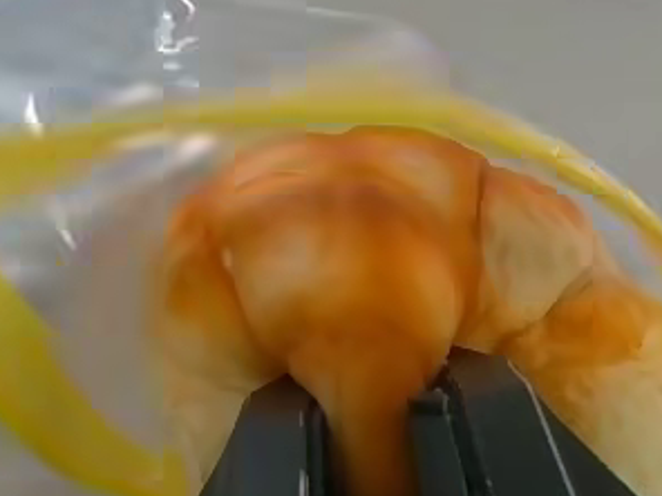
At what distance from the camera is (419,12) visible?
0.311 meters

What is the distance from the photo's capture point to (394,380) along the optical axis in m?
0.080

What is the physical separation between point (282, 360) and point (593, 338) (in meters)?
0.039

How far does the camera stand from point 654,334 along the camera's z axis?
0.349ft

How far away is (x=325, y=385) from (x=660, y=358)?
0.155 feet

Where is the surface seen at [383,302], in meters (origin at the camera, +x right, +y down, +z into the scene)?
(0.005, 0.005, 0.083)

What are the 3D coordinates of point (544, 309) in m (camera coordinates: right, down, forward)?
(0.025, 0.007, 0.102)

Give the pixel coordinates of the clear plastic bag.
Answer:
(41, 45)

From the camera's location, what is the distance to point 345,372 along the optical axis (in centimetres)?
7.9

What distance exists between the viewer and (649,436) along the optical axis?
10.0 centimetres

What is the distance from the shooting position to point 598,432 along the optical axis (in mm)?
97

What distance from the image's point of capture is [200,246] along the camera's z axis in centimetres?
9.3

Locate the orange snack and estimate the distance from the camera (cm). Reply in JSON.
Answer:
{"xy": [361, 269], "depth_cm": 8.4}

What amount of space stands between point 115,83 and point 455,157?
0.154 meters

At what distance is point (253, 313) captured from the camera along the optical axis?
8.6cm

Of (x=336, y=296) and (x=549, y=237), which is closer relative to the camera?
(x=336, y=296)

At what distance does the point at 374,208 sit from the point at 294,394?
0.021 metres
